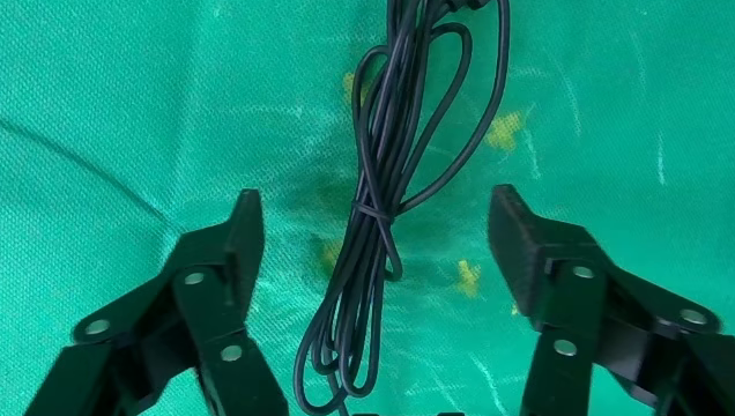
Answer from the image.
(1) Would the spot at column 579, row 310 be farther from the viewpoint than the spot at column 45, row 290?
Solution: no
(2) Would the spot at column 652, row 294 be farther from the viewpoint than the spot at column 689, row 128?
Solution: no
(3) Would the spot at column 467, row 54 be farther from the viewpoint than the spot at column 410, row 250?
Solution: no
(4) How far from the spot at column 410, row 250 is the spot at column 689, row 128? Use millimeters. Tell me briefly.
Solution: Around 122 millimetres, point to point.
